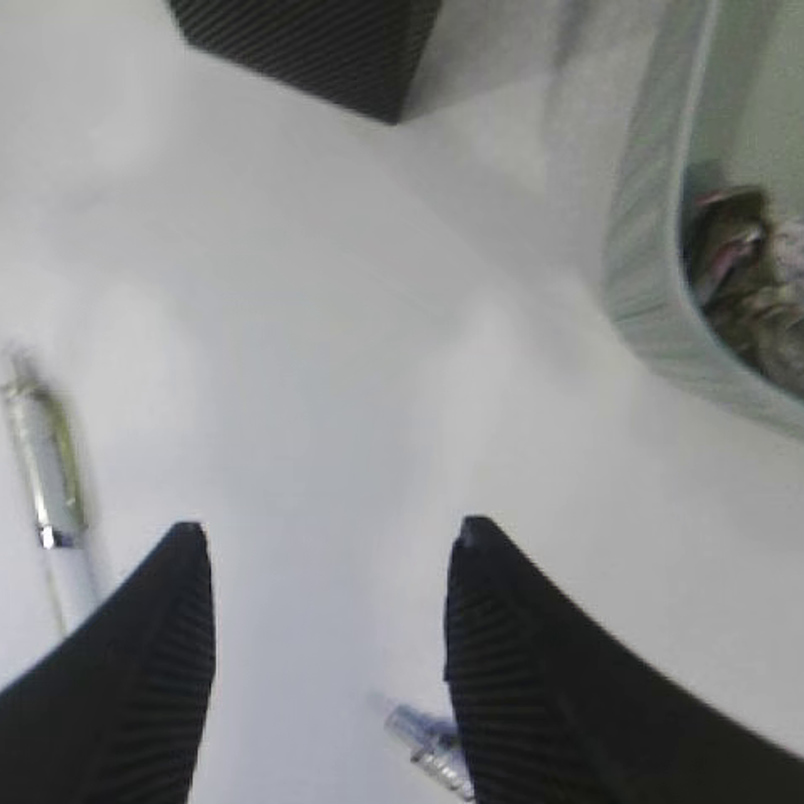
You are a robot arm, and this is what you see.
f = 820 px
**Question:** Is the fingertip distance to the pen holder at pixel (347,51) shorter than 28 cm?
a) No
b) Yes
**Answer:** b)

